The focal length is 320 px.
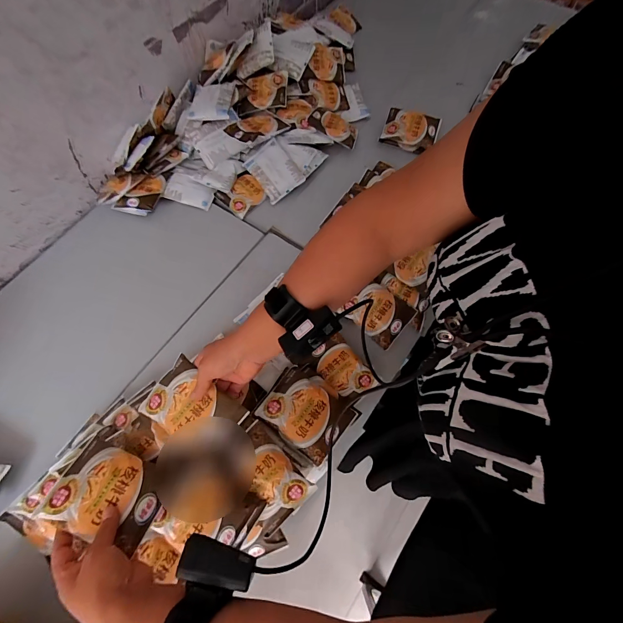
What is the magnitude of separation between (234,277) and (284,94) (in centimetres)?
49.0

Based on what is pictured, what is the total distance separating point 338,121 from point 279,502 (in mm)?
839

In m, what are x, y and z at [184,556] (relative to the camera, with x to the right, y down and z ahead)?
(-0.122, 0.234, 0.303)

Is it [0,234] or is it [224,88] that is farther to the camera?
[224,88]

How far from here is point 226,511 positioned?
418 millimetres

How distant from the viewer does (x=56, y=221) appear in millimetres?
734

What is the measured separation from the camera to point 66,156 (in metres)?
0.684

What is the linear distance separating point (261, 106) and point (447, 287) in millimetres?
737

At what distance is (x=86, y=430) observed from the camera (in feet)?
1.729

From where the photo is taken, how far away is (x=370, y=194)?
344 millimetres

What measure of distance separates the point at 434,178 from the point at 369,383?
0.371m

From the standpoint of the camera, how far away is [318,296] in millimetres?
367

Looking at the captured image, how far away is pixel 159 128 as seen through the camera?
77.6cm

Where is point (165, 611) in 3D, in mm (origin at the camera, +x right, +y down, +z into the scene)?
(-132, 271, 287)

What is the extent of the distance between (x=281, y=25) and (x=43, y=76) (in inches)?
23.65

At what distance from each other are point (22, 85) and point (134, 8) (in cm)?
27.7

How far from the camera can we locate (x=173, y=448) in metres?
0.437

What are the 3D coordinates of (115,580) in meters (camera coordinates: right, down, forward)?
(-0.184, 0.252, 0.297)

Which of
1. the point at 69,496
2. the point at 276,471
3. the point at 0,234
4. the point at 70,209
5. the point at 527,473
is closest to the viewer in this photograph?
the point at 527,473

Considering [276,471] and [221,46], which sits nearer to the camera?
[276,471]

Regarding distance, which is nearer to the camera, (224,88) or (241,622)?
(241,622)

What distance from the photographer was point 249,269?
26.88 inches

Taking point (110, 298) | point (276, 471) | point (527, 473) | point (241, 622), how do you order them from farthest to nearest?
point (110, 298), point (276, 471), point (241, 622), point (527, 473)
